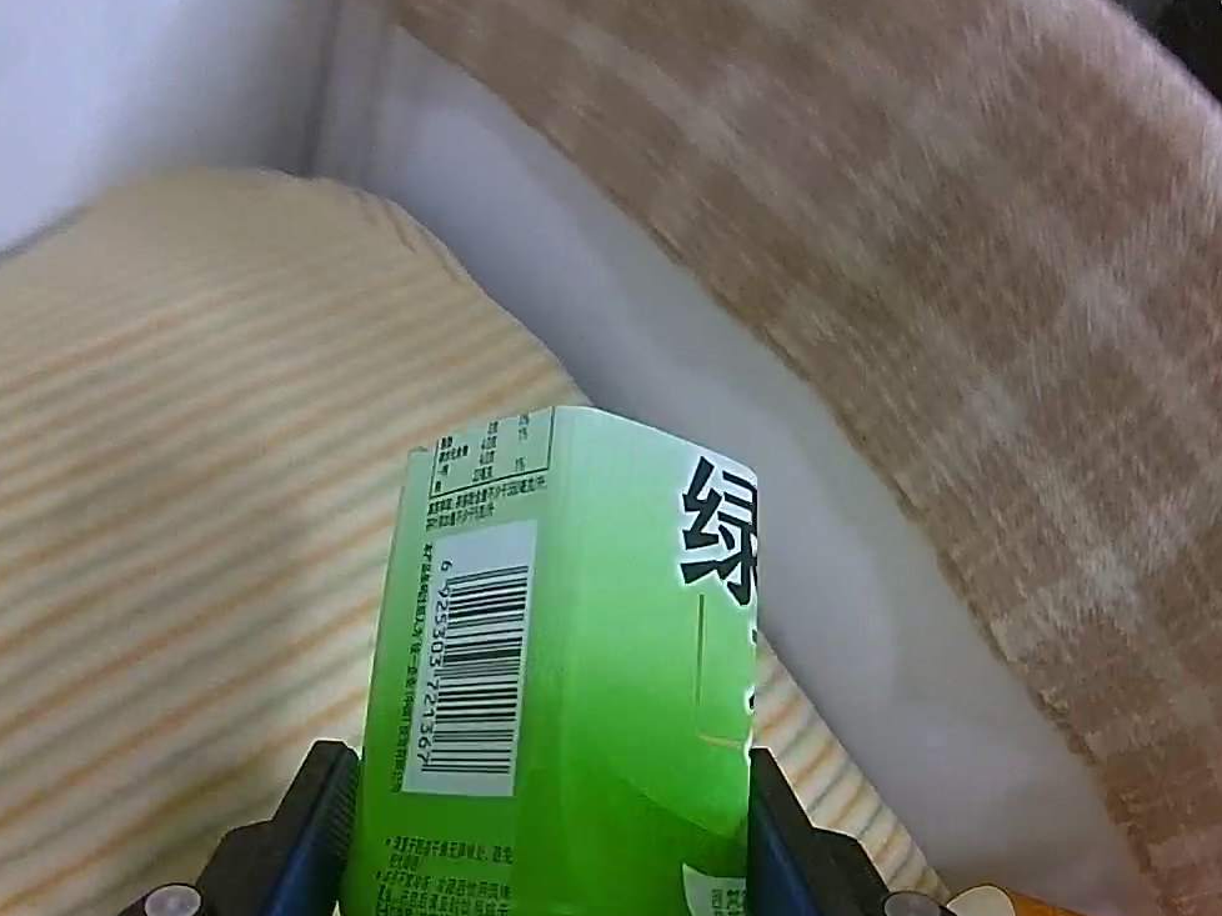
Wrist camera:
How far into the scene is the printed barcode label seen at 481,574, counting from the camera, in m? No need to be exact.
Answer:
0.10
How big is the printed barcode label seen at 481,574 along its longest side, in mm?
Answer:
35
